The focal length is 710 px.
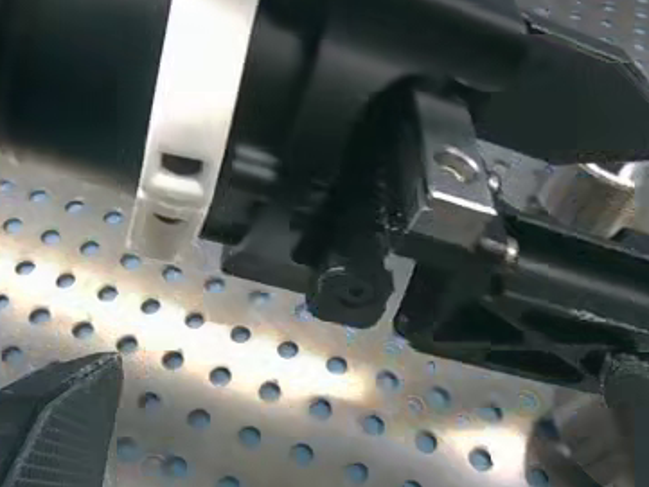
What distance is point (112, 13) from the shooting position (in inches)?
3.70

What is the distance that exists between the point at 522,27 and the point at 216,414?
0.141 m

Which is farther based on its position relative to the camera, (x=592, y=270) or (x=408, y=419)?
(x=408, y=419)

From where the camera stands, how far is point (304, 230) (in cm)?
11.6

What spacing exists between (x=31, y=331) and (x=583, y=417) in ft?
0.561

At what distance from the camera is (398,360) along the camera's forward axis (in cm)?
22.4

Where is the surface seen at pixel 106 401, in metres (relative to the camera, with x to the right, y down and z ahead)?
(-0.029, 0.021, 0.093)

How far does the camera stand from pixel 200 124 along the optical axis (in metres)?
0.095

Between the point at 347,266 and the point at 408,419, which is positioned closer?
the point at 347,266

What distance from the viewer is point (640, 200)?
253 mm

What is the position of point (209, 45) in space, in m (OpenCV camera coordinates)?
(-0.014, -0.024, 0.089)

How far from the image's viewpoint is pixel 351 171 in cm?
10.9

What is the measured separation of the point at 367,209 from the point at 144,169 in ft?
0.109

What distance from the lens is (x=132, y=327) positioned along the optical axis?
0.222m

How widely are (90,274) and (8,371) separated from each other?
4.4 cm

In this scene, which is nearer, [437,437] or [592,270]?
[592,270]

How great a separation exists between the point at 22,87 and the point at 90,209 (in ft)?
0.538

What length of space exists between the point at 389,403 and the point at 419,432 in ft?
0.041

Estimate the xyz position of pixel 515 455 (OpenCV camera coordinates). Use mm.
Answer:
(55, 62, 207)

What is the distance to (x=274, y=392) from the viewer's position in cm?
21.5

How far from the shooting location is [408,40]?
103mm

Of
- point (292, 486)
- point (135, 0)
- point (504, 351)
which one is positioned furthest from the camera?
point (292, 486)

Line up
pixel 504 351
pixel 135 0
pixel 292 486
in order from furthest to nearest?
pixel 292 486 → pixel 504 351 → pixel 135 0
